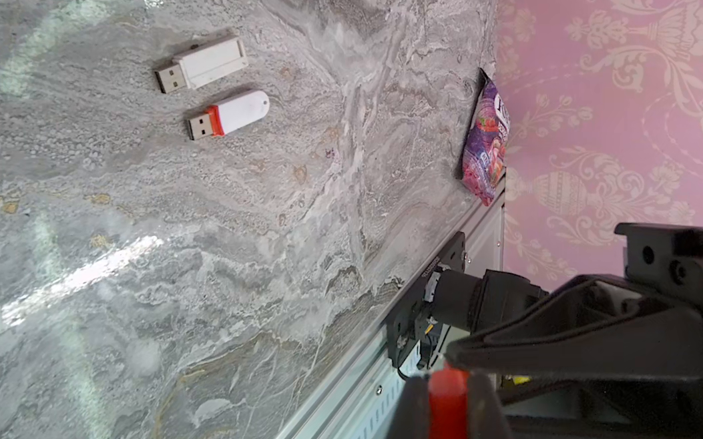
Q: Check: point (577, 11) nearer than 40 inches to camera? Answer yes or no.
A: Yes.
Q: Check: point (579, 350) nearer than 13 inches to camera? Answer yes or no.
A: Yes.
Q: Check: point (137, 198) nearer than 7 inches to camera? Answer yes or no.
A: No.
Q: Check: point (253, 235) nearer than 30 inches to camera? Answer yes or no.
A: Yes.
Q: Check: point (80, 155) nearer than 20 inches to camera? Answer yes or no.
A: Yes.
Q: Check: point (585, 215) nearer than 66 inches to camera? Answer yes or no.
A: Yes.
